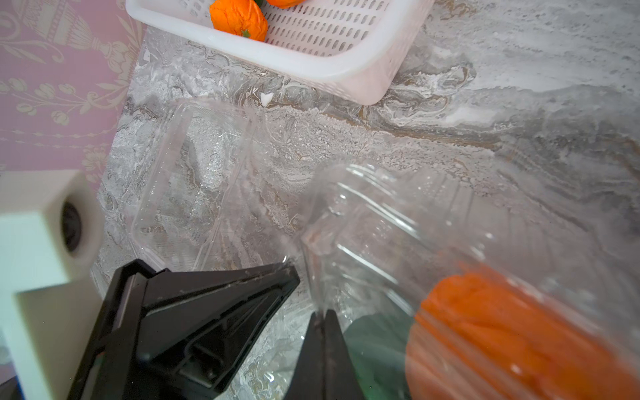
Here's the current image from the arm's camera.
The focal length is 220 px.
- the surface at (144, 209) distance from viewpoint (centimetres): 36.0
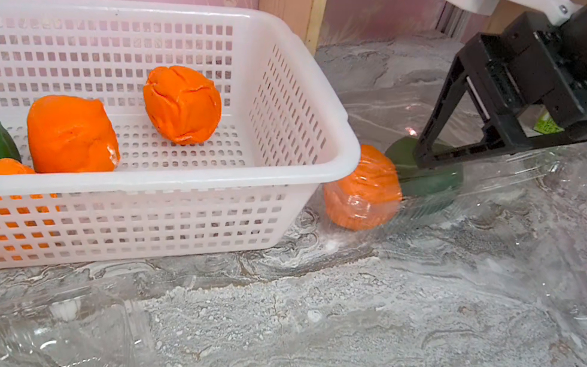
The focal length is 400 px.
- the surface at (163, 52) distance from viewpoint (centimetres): 42.0
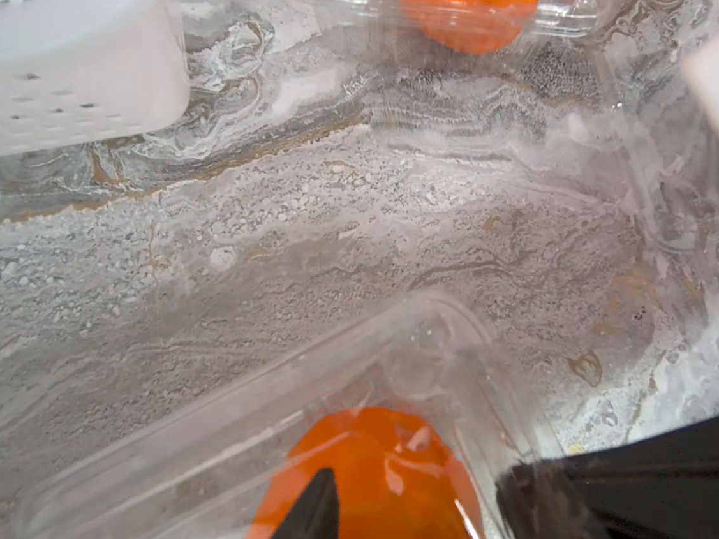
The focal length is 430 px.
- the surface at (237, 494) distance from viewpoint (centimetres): 18.5
